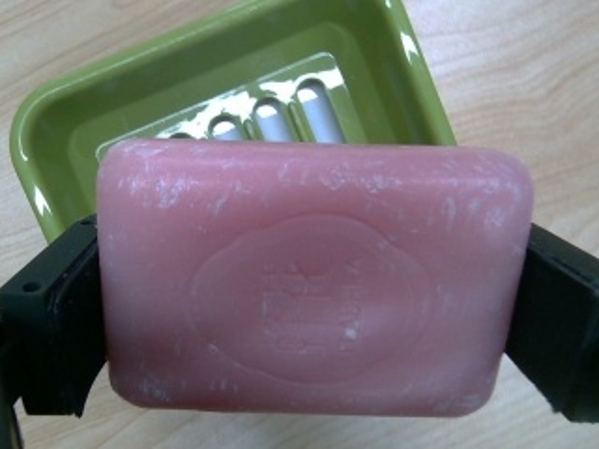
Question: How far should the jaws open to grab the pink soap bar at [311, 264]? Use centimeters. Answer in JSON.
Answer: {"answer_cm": 5.1}

